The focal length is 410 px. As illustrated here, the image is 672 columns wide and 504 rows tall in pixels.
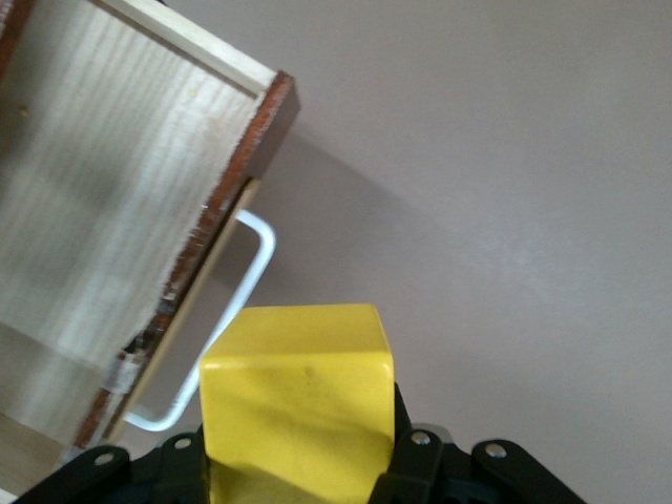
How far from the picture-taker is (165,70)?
27.2 centimetres

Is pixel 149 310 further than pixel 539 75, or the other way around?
pixel 539 75

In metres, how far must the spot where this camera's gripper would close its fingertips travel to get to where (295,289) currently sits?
0.253

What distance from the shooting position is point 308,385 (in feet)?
0.364

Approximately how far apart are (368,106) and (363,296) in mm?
186

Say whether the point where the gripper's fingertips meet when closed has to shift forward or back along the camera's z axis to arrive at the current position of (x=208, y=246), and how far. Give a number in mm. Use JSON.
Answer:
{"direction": "forward", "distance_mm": 71}

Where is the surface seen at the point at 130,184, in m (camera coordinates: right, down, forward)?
(-0.145, -0.049, 0.282)

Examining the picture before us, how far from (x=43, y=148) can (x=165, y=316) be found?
0.152 m

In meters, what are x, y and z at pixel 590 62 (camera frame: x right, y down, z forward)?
(0.238, -0.180, 0.379)

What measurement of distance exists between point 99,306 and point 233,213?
134 millimetres

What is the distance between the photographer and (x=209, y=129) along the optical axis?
27.9cm

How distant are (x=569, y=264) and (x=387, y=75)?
0.846 ft

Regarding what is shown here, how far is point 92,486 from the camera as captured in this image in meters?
0.095

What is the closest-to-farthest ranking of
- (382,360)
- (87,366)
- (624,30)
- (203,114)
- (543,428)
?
(382,360) < (203,114) < (87,366) < (624,30) < (543,428)

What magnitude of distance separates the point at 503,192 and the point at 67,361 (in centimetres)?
40.0

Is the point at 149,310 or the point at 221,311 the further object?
the point at 221,311

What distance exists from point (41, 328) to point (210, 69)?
223mm

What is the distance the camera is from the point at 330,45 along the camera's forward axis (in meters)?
0.383

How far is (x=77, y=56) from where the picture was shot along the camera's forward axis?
0.881 feet

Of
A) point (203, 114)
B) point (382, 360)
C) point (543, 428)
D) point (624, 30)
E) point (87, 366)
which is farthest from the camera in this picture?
point (543, 428)

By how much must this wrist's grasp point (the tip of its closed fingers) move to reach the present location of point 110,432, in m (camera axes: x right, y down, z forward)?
(-0.133, 0.053, 0.091)

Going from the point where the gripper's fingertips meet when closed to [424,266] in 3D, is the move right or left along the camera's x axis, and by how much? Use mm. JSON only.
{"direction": "right", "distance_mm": 97}

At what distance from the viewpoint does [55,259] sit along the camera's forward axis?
0.946 feet

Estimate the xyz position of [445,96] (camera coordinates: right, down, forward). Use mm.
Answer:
(102, -151, 387)

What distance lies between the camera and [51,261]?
288mm

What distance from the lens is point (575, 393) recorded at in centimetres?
41.8

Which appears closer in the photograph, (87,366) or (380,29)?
(87,366)
